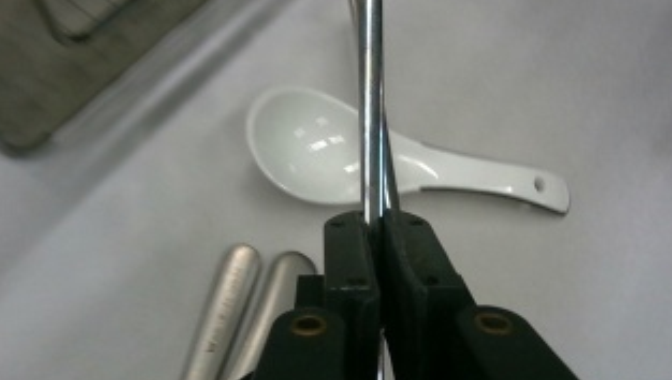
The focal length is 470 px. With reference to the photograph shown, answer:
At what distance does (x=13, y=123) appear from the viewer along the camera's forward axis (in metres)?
0.146

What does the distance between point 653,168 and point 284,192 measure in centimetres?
17.0

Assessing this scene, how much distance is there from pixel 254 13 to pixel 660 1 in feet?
0.718

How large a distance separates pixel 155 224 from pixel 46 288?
39mm

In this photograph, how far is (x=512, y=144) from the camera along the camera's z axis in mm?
204

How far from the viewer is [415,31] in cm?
21.7

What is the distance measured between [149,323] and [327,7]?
151 millimetres

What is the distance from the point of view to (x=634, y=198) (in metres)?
0.206

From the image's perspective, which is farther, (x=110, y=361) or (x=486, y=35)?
(x=486, y=35)

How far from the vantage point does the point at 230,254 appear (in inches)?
6.39

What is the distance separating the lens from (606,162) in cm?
21.0

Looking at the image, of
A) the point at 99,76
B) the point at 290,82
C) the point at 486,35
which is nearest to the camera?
the point at 99,76

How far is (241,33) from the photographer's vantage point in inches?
7.82

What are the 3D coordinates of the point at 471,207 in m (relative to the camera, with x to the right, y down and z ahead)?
(0.055, 0.007, 0.189)

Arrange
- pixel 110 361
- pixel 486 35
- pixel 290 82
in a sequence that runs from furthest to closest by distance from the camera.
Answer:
pixel 486 35, pixel 290 82, pixel 110 361

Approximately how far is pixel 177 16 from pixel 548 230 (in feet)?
0.563

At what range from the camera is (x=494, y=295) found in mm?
177

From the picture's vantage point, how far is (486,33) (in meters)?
0.225

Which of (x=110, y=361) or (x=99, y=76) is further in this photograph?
(x=99, y=76)

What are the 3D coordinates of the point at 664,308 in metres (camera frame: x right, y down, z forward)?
(0.136, 0.049, 0.189)

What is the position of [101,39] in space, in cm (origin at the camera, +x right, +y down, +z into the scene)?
(-7.7, -5.0, 15.6)

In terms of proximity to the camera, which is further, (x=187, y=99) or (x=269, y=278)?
(x=187, y=99)
